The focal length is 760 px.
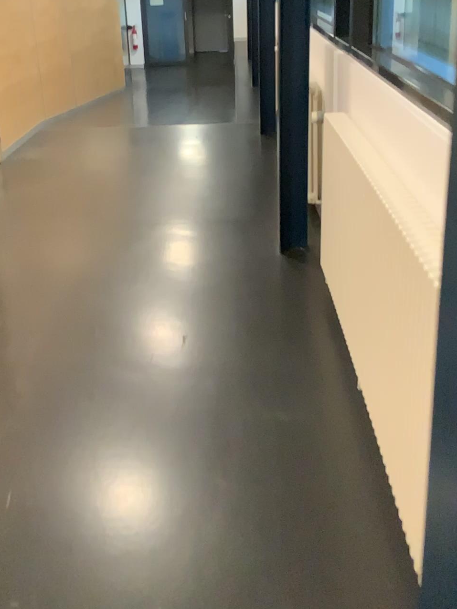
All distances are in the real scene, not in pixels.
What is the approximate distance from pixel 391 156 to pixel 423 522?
1.68 metres

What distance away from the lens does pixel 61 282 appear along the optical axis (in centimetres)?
386

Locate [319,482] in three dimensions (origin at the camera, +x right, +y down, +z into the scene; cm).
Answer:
(27, 53, 235)

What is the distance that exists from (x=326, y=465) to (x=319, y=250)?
131cm

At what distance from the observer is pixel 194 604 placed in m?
1.94

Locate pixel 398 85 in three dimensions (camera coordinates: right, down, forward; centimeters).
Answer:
(58, -74, 252)

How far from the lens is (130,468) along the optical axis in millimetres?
2434

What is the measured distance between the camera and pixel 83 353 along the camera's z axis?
3155mm

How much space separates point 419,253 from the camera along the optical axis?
1.88 meters

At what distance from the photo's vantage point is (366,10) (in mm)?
3636

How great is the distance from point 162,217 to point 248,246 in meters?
0.76

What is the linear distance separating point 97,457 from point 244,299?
134 cm

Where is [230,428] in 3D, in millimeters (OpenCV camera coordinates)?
(5, 421, 2623)

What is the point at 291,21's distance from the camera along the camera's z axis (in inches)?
141

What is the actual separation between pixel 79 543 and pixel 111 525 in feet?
0.34

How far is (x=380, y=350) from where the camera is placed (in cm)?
224

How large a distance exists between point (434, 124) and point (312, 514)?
114 cm

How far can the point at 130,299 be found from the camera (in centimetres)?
363
